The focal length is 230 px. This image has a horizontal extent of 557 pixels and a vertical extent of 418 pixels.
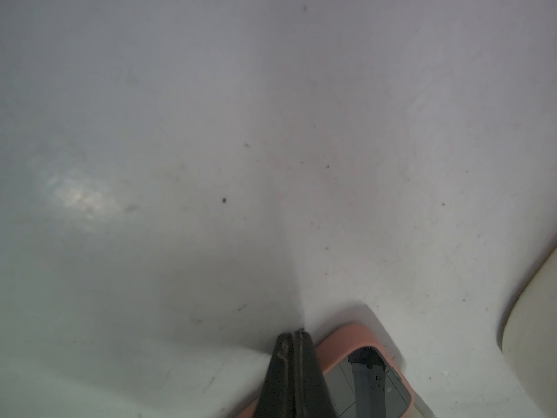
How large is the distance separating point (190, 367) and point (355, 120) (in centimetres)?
9.5

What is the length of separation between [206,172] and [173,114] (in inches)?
0.58

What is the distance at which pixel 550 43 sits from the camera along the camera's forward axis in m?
0.08

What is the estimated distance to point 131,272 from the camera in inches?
2.59

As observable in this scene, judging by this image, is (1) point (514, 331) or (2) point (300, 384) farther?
(1) point (514, 331)

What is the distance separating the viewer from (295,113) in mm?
64

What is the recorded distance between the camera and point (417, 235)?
0.10m

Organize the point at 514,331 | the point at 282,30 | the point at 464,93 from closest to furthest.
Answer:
the point at 282,30
the point at 464,93
the point at 514,331

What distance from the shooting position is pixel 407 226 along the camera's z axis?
0.09m

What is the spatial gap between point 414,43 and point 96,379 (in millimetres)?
135

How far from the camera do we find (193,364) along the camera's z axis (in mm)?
83

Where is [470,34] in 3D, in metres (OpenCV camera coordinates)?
(0.060, -0.051, 0.071)

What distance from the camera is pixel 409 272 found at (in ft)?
0.33

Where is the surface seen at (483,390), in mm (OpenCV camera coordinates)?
(156, 130, 174)

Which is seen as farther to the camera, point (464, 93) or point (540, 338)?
point (540, 338)

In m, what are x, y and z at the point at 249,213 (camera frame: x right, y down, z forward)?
(-0.009, 0.001, 0.070)

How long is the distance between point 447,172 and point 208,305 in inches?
3.84

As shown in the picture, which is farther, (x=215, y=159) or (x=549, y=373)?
(x=549, y=373)

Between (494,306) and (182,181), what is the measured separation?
177 mm

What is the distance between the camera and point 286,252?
79mm

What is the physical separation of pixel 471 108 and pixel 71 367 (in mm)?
150

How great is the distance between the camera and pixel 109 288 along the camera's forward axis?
0.215 ft

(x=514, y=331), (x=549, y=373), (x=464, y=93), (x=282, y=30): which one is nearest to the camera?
(x=282, y=30)
